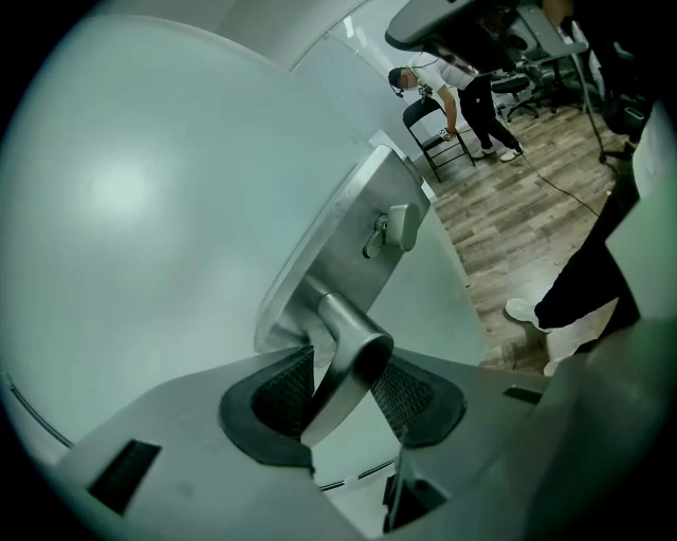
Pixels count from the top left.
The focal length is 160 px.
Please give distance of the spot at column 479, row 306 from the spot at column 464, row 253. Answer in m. 0.43
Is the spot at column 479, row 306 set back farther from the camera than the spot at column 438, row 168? no
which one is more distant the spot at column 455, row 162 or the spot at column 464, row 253 spot at column 455, row 162
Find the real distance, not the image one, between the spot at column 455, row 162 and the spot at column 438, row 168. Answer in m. 0.23
